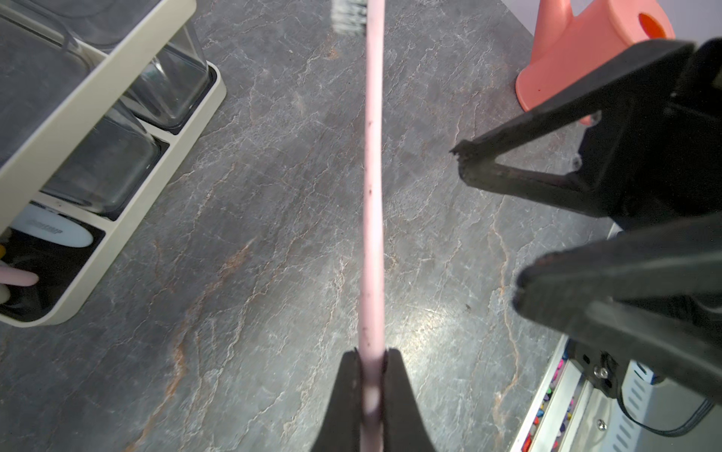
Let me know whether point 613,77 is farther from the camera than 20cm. no
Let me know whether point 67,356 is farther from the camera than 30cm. no
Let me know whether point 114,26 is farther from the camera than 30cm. no
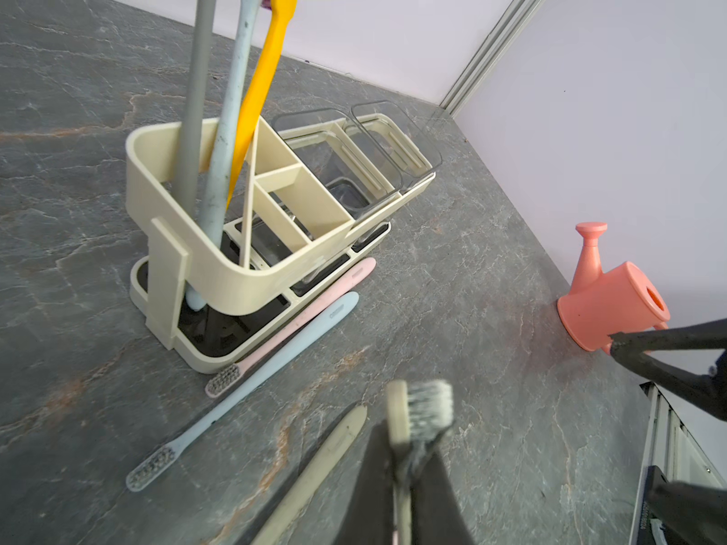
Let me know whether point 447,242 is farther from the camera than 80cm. no
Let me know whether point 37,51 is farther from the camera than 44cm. no
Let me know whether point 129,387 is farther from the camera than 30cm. no
